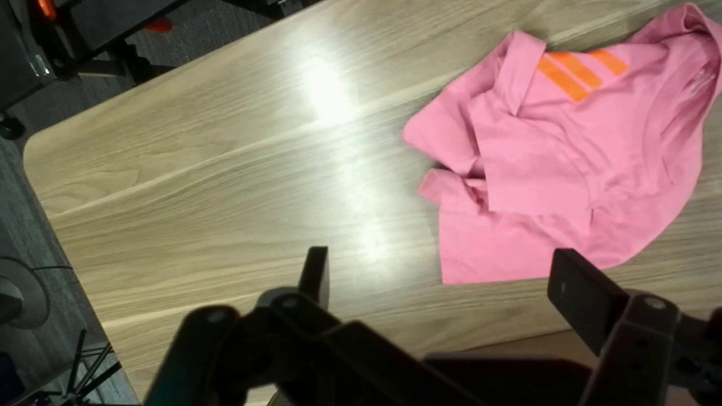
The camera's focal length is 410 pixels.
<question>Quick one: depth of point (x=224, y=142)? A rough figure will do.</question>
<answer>~48 cm</answer>
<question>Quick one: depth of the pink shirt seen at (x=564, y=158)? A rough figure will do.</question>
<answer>~37 cm</answer>
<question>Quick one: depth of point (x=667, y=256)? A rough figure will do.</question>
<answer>~40 cm</answer>
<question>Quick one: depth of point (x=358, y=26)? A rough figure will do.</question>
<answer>~41 cm</answer>
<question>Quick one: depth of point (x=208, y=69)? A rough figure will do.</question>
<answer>~46 cm</answer>
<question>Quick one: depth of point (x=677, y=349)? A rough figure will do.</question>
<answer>~11 cm</answer>
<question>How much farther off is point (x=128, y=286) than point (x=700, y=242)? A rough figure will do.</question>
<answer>~19 cm</answer>
